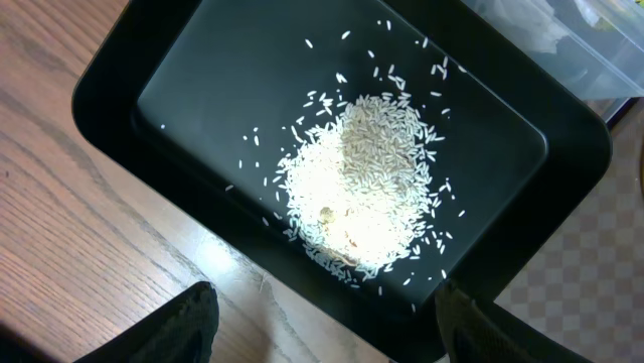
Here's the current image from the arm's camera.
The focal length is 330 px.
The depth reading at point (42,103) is 23 centimetres.
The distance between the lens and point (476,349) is 7 centimetres.
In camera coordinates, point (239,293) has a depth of 24 centimetres.
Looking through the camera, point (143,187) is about 23 centimetres away.
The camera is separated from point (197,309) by 8 centimetres.
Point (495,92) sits 22 centimetres from the camera.
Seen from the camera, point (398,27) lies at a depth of 21 centimetres.
